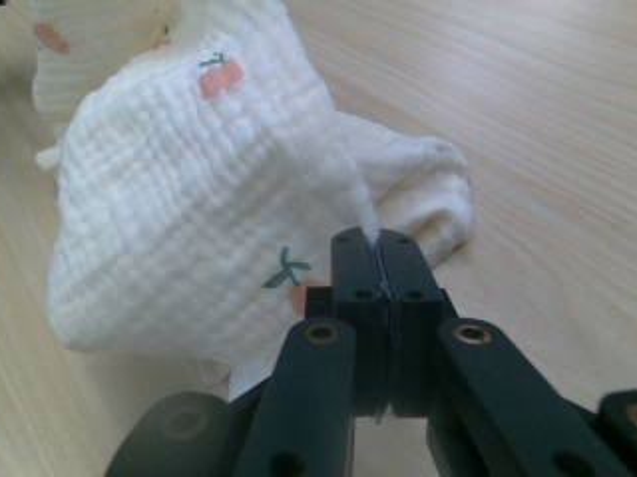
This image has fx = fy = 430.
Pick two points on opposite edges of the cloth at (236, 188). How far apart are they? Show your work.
Actual span ≈ 13.7 cm
Opposite edges: (60, 188), (468, 188)
Span in the image = 468 - 60 = 408 px
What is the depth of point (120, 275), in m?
0.100
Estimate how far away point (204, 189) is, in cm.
10.1
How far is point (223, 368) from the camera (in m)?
0.137
